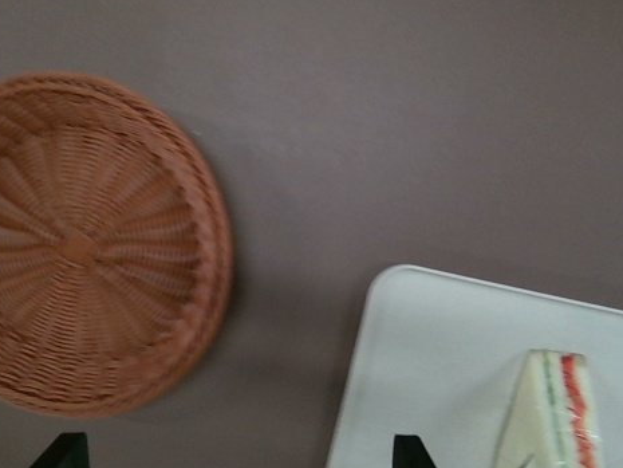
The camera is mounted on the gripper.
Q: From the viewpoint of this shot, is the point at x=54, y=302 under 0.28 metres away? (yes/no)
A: no
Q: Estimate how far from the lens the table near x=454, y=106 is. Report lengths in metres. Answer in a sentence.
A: The table near x=454, y=106 sits about 0.467 metres away.
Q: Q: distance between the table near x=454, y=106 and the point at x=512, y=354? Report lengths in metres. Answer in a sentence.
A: I get 0.230 metres.
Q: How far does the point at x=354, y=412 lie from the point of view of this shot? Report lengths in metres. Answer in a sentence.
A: It's roughly 0.487 metres from the lens.
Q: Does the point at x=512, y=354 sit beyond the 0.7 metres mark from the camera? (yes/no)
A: no
